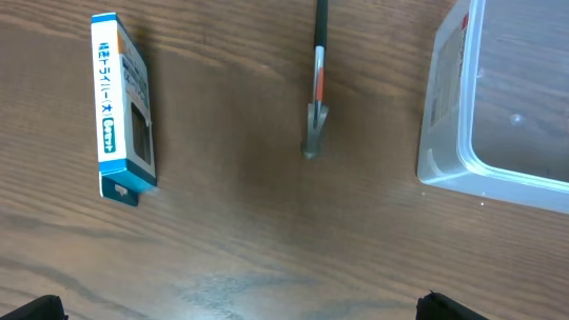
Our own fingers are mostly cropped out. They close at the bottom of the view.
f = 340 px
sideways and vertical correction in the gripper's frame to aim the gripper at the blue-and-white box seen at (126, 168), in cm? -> 8.8 centimetres to the left / 2.4 centimetres down
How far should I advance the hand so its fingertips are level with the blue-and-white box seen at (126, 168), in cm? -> around 16.0 centimetres
